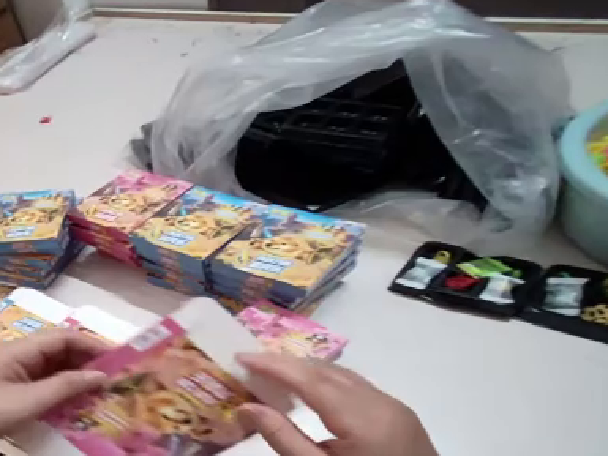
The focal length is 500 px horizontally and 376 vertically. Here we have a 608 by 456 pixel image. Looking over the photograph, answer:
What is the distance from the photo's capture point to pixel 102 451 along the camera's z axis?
269mm

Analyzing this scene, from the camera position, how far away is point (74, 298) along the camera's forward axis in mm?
550

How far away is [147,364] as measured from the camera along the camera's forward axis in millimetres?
284

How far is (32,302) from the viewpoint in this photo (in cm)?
51.3

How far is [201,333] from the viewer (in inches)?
11.53

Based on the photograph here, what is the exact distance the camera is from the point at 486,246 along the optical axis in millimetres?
674

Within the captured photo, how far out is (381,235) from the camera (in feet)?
2.297

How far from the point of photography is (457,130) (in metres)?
0.613

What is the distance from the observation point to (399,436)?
0.238 m
